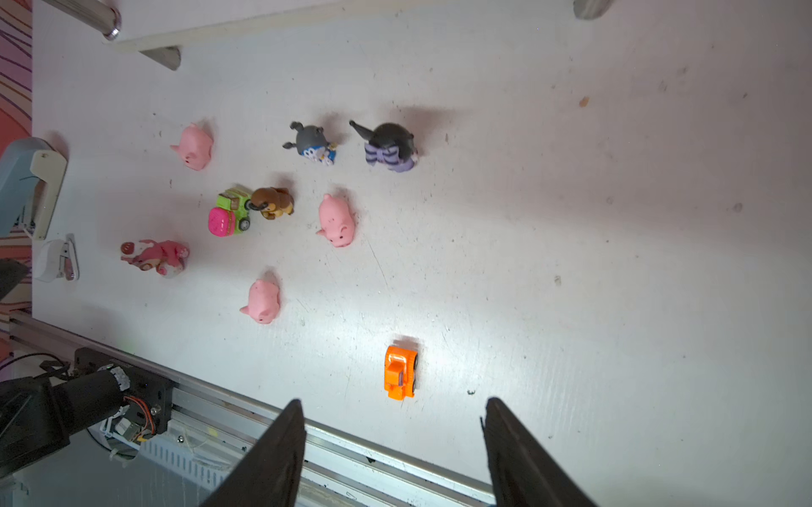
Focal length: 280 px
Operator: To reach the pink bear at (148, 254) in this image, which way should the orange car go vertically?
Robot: up
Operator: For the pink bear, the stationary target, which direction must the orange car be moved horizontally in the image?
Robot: left
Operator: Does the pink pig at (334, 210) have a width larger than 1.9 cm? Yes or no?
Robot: yes
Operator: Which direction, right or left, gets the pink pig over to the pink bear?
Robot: left
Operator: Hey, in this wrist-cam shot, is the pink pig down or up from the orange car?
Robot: up
